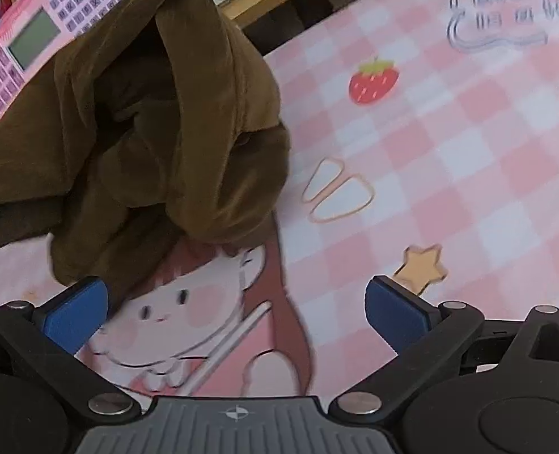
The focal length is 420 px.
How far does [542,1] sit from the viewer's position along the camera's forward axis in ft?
0.70

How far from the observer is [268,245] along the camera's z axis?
0.851ft

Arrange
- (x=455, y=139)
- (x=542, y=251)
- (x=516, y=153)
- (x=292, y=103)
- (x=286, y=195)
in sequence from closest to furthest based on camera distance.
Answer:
(x=542, y=251) < (x=516, y=153) < (x=455, y=139) < (x=286, y=195) < (x=292, y=103)

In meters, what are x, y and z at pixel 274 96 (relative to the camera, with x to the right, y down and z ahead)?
(-0.002, -0.077, 0.244)

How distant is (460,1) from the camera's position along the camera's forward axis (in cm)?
25.6

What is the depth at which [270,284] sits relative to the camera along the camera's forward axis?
0.805 feet

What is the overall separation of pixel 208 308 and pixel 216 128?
4.64 inches

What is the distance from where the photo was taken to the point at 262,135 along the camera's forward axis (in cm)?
24.0

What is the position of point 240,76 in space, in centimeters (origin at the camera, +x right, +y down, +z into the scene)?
(-1.9, -7.6, 20.5)

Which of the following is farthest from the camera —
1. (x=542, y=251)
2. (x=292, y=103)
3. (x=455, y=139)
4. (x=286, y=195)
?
(x=292, y=103)

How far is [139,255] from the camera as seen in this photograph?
0.30m

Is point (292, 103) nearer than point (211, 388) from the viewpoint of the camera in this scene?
No

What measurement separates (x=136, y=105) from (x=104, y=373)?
197 millimetres

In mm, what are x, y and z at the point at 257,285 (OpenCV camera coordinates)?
(-13, 35, 250)

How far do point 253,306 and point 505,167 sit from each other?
158 mm

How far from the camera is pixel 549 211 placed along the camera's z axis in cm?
16.9

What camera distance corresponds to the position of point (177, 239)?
0.31 meters

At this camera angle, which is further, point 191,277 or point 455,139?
point 191,277

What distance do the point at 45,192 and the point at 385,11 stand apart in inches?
11.39

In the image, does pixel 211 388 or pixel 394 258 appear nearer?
pixel 394 258

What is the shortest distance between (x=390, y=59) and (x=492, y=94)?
85 mm

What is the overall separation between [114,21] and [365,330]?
0.21m

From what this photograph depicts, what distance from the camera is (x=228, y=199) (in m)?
0.22
